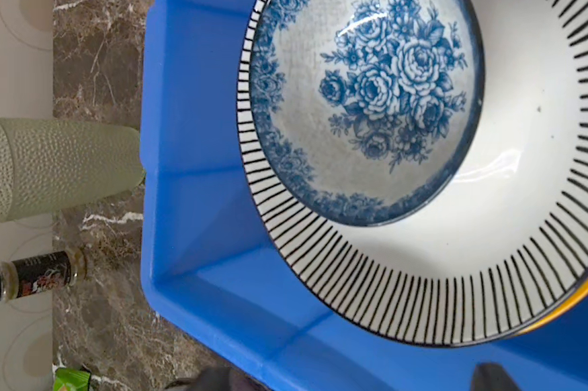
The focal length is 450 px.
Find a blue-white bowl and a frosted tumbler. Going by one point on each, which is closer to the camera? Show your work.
Blue-white bowl: pixel (367, 78), depth ~ 23.3 cm
Frosted tumbler: pixel (49, 165), depth ~ 36.0 cm
Comparison: 23.3 < 36.0
Answer: blue-white bowl
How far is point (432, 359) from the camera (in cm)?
22.6
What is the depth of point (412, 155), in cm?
21.5
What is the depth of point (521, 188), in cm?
20.2
